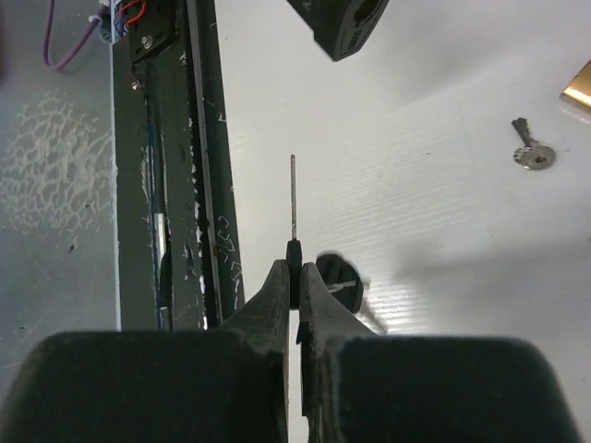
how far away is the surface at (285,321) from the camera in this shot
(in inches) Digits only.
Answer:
3.4
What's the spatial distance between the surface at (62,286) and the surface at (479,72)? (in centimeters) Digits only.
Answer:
49.2
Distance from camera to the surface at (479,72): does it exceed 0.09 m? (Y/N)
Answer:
Y
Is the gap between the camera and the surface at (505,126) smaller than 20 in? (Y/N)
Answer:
Y
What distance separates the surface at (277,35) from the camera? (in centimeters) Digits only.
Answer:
31.9
